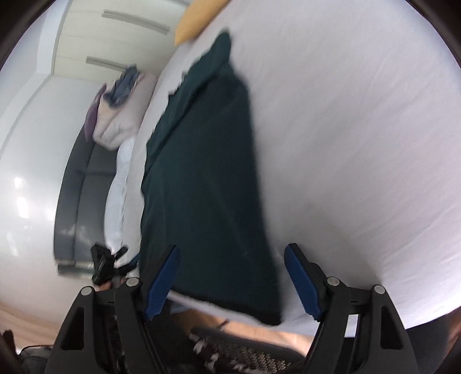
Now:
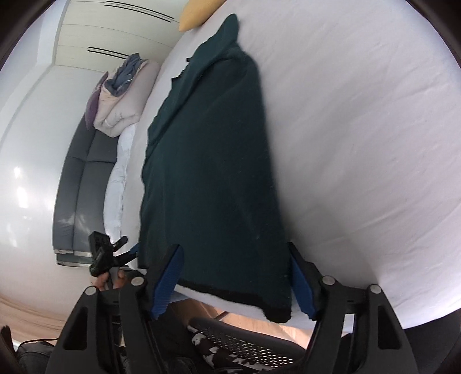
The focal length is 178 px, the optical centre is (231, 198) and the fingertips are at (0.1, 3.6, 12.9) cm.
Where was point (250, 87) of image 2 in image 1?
[240, 108]
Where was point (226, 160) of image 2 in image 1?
[219, 180]
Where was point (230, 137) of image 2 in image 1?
[223, 158]
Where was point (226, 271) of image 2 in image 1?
[220, 281]
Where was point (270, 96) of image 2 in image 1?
[259, 117]
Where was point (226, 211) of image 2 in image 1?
[219, 227]
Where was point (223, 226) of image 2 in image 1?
[217, 240]
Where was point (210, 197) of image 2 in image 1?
[205, 213]
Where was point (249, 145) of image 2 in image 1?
[240, 166]
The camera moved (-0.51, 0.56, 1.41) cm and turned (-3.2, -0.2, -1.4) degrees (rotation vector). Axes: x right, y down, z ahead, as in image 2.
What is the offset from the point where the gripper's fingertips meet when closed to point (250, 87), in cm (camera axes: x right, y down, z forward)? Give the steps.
Match in image 1: (240, 108)
Lens distortion: too large to triangulate
Depth by eye ≈ 15.4 cm
Right of the camera ≈ 1.9 cm
Down from the camera ≈ -11.3 cm
From the fingertips = (right, down, depth) − fingertips = (1.9, -11.3, 15.4) − (0.1, 3.6, 12.9) = (1.8, -14.9, 2.5) cm
If I closed now, would that point be between the fingertips? no
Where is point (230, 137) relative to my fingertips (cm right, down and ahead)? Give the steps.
Match in image 1: (223, 158)
Lens distortion: small
Without the rotation = (223, 158) rotated by (3.2, 0.2, 1.4) degrees = (225, 147)
Disparity in y = 147 − 137 = 10 px
Pixels from centre = 147 − 198 = -51 px
Depth = (focal length × move down − pixels from centre × move ahead) ÷ disparity = (178 × 0.56 − (-51) × 1.41) ÷ 10 = (99.68 − (-71.91)) ÷ 10 = 171.59 ÷ 10 = 17.2 cm
Right of the camera ≈ 0.0 cm
Down from the camera ≈ -6.1 cm
From the fingertips = (right, down, depth) − fingertips = (0.0, -6.1, 17.2) − (0.1, 3.6, 12.9) = (-0.1, -9.7, 4.3) cm
If I closed now, would that point be between the fingertips? no
